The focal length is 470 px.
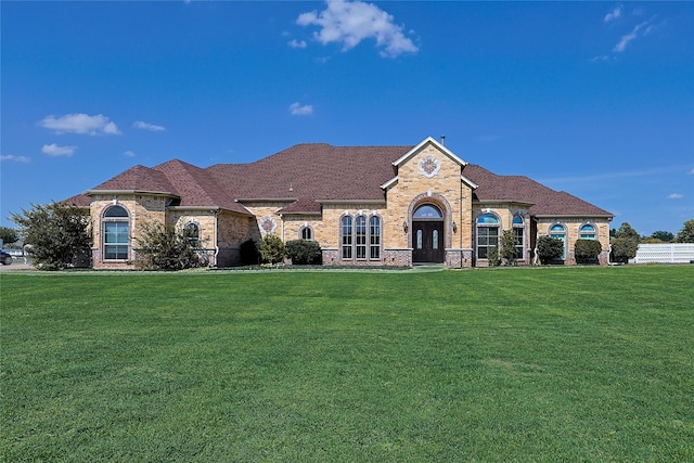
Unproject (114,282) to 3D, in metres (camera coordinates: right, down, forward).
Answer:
(-8.32, 1.82, 16.69)

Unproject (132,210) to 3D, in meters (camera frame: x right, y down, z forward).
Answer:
(-12.25, -1.18, 26.67)

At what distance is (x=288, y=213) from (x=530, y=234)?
1606cm

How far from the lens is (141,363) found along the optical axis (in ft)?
19.6

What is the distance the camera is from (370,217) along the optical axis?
28938 mm

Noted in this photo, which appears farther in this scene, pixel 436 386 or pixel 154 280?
pixel 154 280

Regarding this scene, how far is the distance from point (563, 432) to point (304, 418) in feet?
7.35

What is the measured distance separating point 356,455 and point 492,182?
28.7 meters

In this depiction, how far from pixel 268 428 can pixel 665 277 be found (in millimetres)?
17995

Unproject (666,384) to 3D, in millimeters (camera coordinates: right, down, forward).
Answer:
(3490, 1671, 5098)

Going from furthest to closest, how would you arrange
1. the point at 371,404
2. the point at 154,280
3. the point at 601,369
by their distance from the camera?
the point at 154,280
the point at 601,369
the point at 371,404

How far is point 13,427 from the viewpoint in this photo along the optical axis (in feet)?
13.3

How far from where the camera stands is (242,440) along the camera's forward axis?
3805 millimetres

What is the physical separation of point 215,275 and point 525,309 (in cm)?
1370

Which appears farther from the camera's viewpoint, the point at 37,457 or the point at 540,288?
the point at 540,288

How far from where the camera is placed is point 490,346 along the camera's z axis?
6863 mm

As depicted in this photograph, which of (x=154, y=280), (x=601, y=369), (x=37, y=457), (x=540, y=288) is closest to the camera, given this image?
(x=37, y=457)

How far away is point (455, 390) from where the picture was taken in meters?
4.93

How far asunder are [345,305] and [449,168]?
59.8 feet

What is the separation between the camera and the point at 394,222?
28000 millimetres

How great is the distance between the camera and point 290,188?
108 feet

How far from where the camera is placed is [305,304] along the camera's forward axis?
1117 centimetres

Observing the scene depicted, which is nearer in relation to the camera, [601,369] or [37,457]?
[37,457]
